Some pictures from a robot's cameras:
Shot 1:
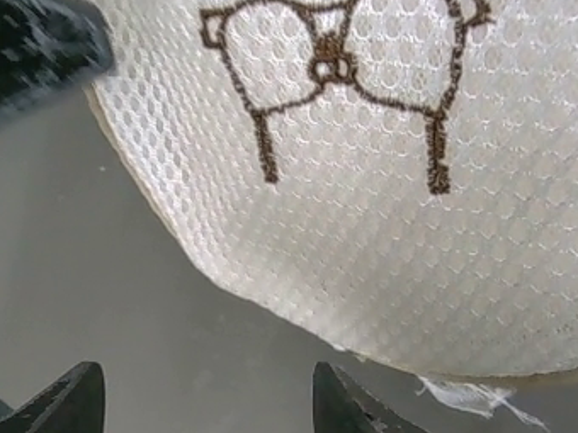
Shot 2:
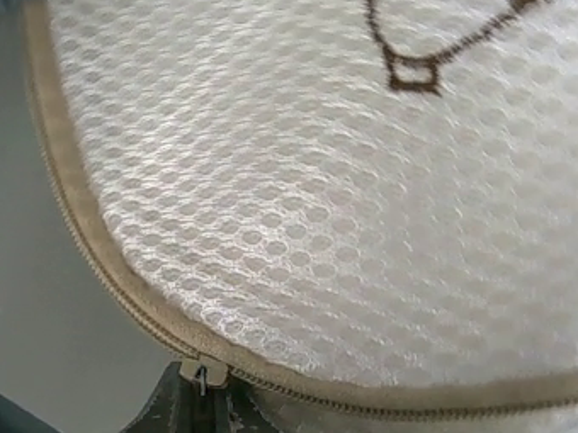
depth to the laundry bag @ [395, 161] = 11.3 centimetres
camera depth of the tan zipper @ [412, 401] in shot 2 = 11.2 centimetres
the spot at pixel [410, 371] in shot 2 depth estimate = 11.2 centimetres
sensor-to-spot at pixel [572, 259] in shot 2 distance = 10.3 centimetres
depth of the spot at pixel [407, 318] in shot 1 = 14.8 centimetres
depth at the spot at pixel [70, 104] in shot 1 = 25.6 centimetres
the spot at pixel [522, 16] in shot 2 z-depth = 10.7 centimetres
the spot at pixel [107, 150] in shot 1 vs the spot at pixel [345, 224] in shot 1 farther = the spot at pixel [107, 150] in shot 1
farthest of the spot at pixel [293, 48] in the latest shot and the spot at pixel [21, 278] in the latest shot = the spot at pixel [21, 278] in the latest shot
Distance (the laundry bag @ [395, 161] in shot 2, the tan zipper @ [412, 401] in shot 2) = 4.0 centimetres
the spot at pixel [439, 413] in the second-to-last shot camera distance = 19.2 centimetres
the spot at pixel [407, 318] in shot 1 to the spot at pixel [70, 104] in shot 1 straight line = 16.7 centimetres
